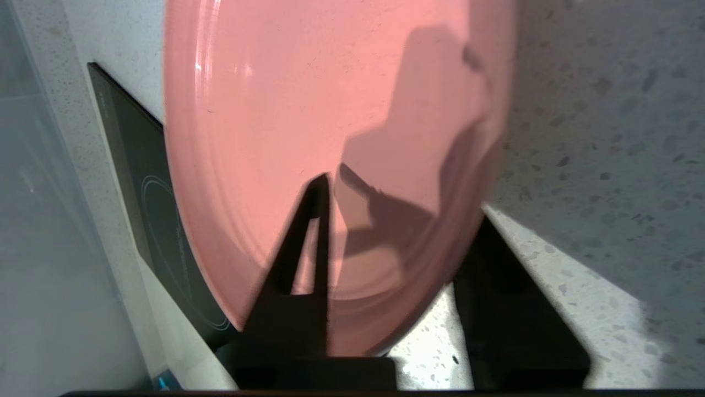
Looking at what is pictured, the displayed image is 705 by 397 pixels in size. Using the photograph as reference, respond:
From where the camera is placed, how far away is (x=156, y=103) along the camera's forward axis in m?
0.33

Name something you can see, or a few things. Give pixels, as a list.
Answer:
- pink plate [330, 127]

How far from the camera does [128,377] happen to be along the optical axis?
79.6 cm

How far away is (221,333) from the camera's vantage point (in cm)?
41.9
